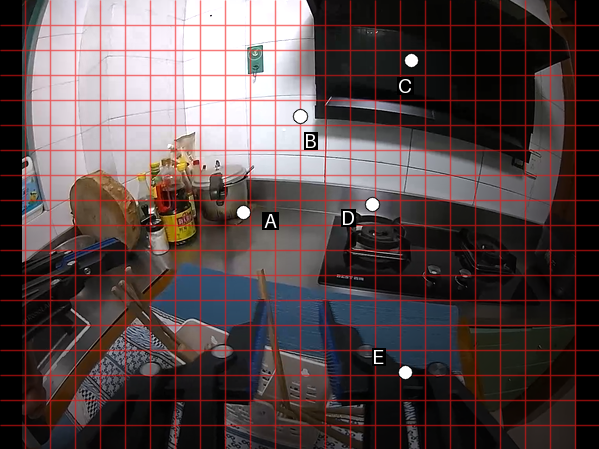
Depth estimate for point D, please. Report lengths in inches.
roughly 36.7 inches

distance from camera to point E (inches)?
roughly 2.7 inches

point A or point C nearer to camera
point C

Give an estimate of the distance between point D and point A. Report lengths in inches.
roughly 20.6 inches

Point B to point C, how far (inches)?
roughly 18.8 inches

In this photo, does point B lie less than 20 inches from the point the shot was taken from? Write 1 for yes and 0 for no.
0

